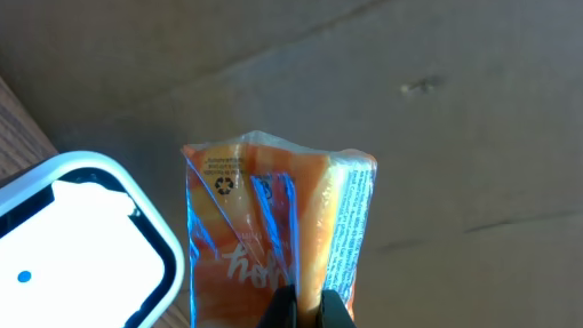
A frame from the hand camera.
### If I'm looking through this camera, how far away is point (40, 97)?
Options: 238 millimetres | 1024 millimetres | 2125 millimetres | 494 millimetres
238 millimetres

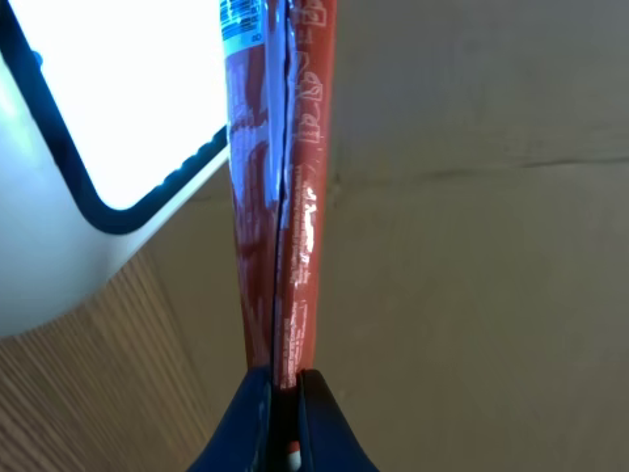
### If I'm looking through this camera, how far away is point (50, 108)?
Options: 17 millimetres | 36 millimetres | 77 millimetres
77 millimetres

